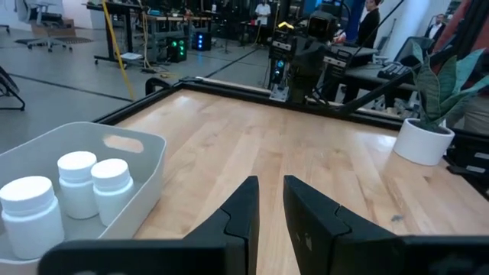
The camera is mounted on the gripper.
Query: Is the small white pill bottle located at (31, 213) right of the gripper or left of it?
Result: Left.
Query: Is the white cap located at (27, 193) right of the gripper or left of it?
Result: Left.
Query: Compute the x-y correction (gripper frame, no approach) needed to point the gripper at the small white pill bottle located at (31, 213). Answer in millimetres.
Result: 202 mm to the left and 81 mm down.
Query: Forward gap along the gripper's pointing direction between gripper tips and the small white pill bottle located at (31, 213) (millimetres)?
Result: About 85 mm.
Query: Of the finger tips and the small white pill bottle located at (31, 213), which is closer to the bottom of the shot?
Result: The small white pill bottle located at (31, 213).
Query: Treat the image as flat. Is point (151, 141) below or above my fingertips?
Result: Above.
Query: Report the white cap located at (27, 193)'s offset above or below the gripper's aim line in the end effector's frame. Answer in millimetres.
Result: 63 mm down.
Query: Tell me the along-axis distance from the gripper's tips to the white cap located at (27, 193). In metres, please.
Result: About 0.090 m.
